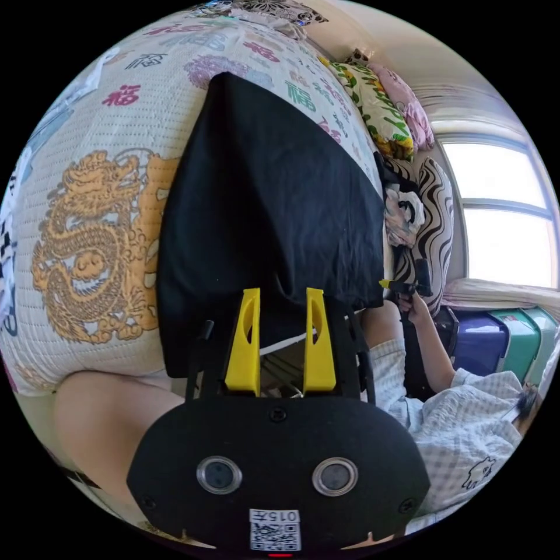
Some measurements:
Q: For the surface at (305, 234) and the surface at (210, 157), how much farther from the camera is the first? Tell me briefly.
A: About 9.5 centimeters.
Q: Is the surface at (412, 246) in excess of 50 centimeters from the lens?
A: Yes
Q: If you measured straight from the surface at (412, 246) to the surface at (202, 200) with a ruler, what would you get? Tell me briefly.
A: About 91.4 centimeters.
